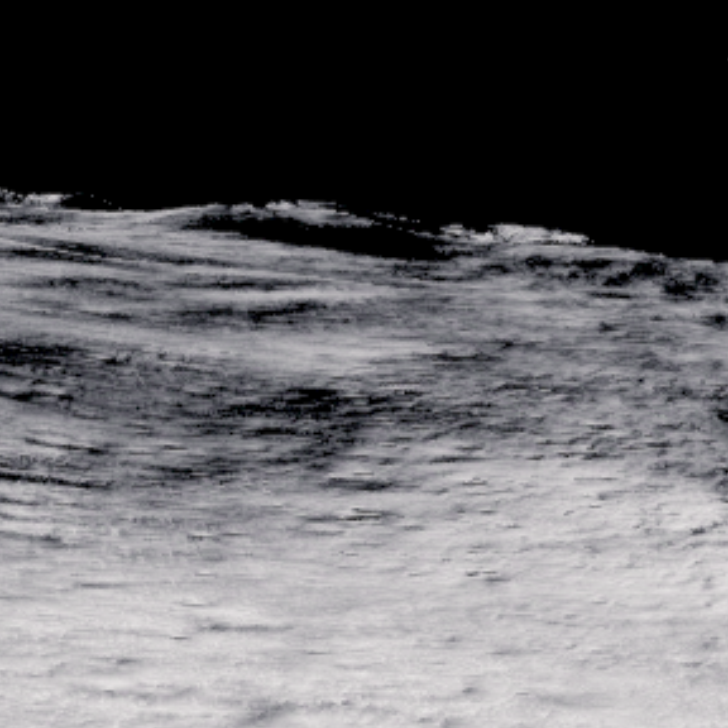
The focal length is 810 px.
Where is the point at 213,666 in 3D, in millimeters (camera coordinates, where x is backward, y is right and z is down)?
(-10256, -2016, 4041)

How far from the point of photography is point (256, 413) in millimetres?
34608

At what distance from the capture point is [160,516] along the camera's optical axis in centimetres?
1972

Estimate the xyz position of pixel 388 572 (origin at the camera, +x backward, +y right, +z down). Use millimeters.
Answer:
(-17689, 493, 4731)

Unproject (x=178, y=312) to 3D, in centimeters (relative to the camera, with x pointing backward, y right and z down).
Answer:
(-6268, -1455, -367)

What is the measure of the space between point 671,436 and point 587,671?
30015mm

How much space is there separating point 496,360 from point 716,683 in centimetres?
4633

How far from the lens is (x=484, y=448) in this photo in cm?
3348

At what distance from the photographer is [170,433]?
96.8 feet

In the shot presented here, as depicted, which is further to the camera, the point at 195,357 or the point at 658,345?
the point at 658,345

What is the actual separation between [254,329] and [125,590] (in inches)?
1851

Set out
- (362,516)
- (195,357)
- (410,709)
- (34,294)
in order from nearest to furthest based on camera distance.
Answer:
1. (410,709)
2. (362,516)
3. (195,357)
4. (34,294)

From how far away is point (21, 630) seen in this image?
10.3 meters

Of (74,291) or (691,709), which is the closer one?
(691,709)

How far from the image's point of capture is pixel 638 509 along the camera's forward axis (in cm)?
2626

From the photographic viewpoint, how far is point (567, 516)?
80.9ft

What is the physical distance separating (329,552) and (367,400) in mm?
21235

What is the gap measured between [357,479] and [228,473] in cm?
441

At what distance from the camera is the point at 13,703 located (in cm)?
798

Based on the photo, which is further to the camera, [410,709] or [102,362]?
[102,362]

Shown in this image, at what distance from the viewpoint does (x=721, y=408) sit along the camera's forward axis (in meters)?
48.8

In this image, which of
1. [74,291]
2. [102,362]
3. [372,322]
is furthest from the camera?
[372,322]

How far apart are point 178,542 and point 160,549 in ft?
3.11
